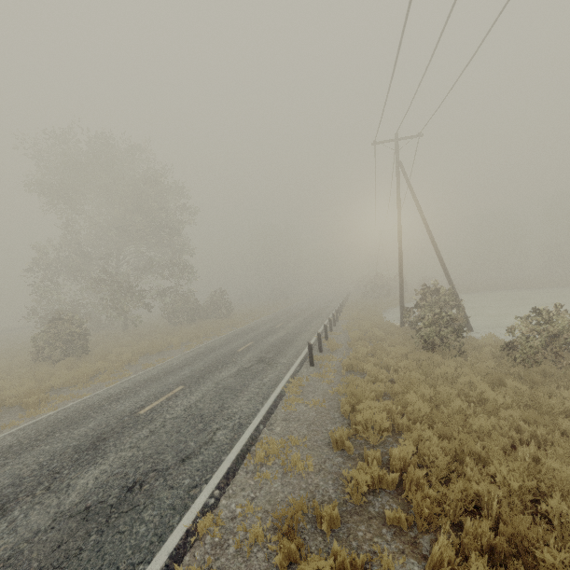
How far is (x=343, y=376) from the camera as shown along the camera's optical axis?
1134 centimetres

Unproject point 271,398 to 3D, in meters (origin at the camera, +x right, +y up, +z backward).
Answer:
(-0.45, -3.58, -9.38)

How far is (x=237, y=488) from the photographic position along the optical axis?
5587 mm

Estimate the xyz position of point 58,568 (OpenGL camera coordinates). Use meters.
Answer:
(-3.04, -3.81, -4.01)

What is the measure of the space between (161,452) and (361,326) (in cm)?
1542

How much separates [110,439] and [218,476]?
3418 mm

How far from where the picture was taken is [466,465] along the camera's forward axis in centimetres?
568

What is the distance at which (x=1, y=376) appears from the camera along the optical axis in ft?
49.0

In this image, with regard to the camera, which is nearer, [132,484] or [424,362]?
[132,484]

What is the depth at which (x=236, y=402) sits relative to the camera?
30.1ft

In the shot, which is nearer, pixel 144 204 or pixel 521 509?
pixel 521 509

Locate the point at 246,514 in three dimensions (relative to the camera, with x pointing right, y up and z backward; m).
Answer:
(-0.62, -3.69, -4.83)

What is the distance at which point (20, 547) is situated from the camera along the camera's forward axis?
14.3 feet

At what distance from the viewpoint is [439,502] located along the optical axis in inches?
196

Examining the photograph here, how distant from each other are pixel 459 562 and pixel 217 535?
335 cm

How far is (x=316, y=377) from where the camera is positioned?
11.4 m

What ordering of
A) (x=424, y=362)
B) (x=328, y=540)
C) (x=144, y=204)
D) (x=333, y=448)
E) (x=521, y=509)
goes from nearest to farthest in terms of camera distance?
(x=328, y=540) → (x=521, y=509) → (x=333, y=448) → (x=424, y=362) → (x=144, y=204)

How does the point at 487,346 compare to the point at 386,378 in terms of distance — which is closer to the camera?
the point at 386,378

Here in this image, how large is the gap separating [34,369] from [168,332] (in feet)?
31.5

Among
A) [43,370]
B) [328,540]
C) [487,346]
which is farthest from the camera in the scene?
[43,370]

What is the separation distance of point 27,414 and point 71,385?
3419 millimetres

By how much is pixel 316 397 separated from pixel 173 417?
14.1ft
